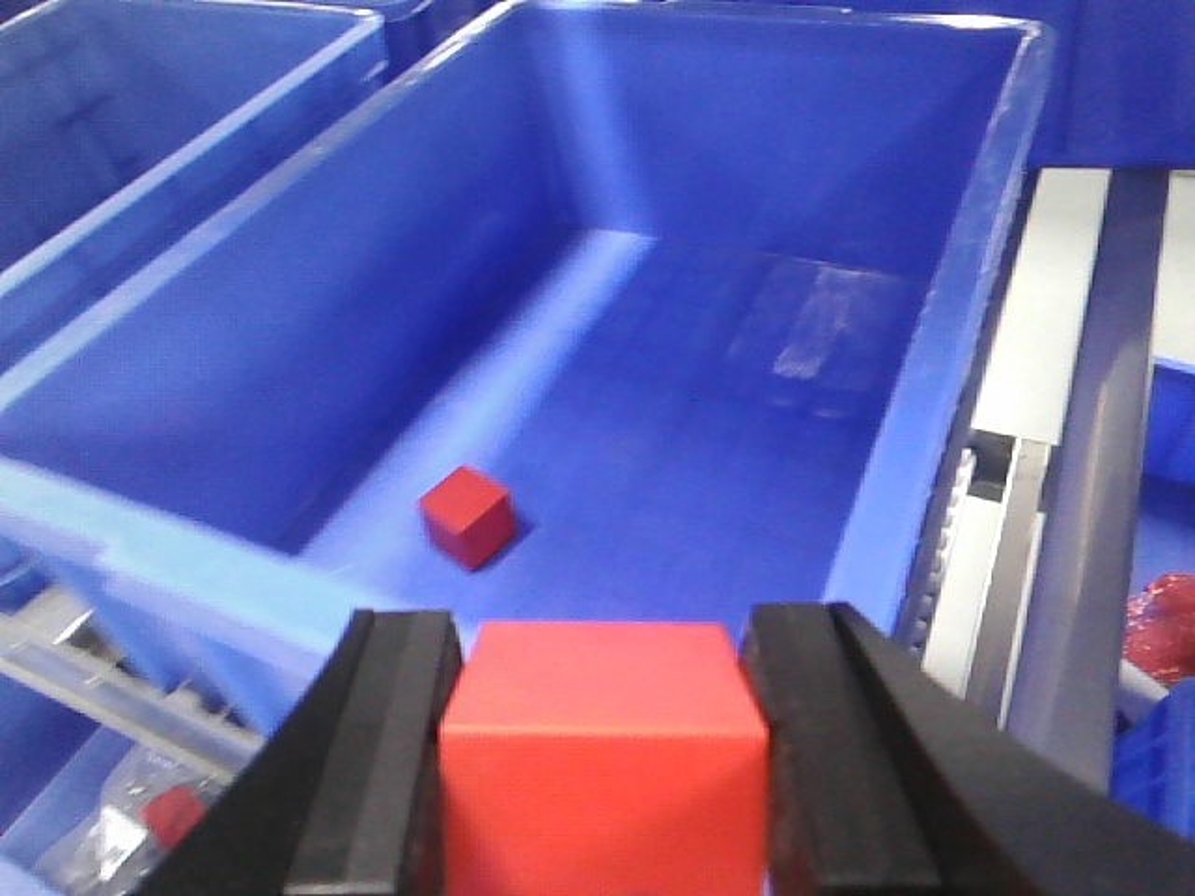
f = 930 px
how wide the red cube seen at [467, 508] is (cm)? Round it.
5cm.

Which sits in front relative to the camera, the red cube seen at [467, 508] or the blue crate seen at [648, 262]?
The red cube.

Distance between the blue crate seen at [648, 262] and the red cube seen at [467, 508] please
(Unit: cm) Round it.
28cm.

